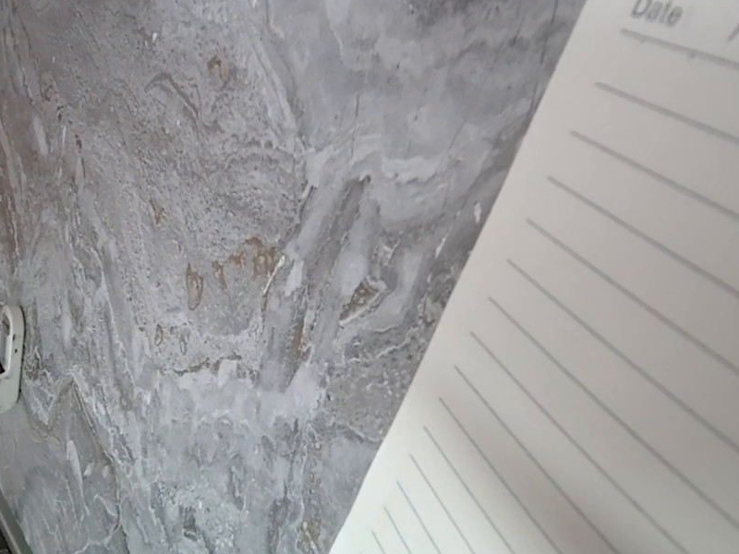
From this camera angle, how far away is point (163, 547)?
0.802 feet

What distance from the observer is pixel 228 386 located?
21.6 cm

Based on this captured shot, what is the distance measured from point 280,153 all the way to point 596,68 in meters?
0.101

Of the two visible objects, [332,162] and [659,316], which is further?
[332,162]

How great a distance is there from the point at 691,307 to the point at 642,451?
1.00 inches

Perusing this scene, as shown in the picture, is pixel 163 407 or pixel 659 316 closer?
pixel 659 316

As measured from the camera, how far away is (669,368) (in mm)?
114

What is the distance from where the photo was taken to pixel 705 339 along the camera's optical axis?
11.0cm

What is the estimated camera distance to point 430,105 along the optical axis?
0.521 feet

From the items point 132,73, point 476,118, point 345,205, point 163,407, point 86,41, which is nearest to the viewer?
point 476,118

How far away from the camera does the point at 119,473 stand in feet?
0.910

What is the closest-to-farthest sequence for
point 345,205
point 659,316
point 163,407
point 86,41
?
point 659,316, point 345,205, point 163,407, point 86,41

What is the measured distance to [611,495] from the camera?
0.390 feet

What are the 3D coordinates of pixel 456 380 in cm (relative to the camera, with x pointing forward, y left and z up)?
(14.7, -2.0, -2.3)

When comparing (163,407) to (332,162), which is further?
(163,407)

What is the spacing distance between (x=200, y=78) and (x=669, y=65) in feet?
0.552

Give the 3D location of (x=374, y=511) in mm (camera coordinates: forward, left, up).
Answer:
(162, -1, -59)

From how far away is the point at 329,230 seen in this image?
0.599 feet

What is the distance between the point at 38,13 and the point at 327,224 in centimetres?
29.5

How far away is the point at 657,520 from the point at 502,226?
0.207ft

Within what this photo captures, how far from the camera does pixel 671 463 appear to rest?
0.369ft

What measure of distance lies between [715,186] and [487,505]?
7.4cm

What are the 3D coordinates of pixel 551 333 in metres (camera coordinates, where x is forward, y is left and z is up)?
(0.131, -0.037, -0.012)
